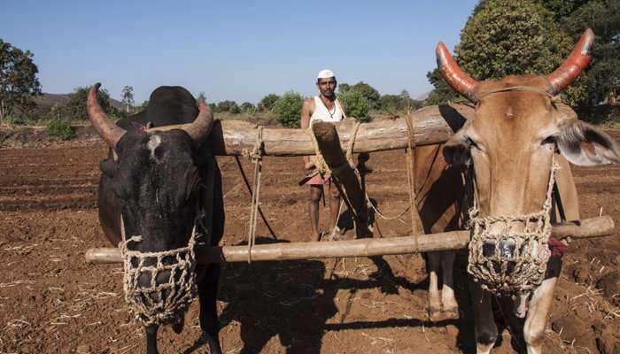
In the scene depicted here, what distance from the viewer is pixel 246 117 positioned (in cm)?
3319

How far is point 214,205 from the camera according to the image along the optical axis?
3.85m

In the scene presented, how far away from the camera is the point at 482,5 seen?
1464 inches

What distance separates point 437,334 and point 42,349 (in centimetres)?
383

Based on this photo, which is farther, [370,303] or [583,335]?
[370,303]

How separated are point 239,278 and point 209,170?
2825mm

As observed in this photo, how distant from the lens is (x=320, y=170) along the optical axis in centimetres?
374

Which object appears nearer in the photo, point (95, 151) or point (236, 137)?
point (236, 137)

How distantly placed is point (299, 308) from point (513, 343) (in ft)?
7.17

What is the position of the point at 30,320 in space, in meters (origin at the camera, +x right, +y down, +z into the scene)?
(-3.00, 1.54, 4.59)

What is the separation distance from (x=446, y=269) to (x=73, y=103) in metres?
53.7

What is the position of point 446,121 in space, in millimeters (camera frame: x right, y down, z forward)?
(1035, -418, 3230)

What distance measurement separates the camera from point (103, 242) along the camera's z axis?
724cm

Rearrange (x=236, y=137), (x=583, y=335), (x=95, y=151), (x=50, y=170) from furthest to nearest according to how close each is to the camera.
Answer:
(x=95, y=151) > (x=50, y=170) > (x=583, y=335) > (x=236, y=137)

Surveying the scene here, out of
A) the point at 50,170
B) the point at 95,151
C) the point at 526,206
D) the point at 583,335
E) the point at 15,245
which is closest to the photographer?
the point at 526,206

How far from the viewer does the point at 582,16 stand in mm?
27812

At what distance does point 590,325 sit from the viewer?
4137 mm

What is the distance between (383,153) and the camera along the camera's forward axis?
714 inches

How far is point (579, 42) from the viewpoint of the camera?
2596 millimetres

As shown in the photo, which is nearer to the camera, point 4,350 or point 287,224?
point 4,350

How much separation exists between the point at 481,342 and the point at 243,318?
2433 millimetres

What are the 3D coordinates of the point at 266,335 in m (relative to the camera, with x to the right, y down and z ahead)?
(-0.44, 1.60, 4.30)

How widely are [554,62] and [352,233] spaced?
930 inches
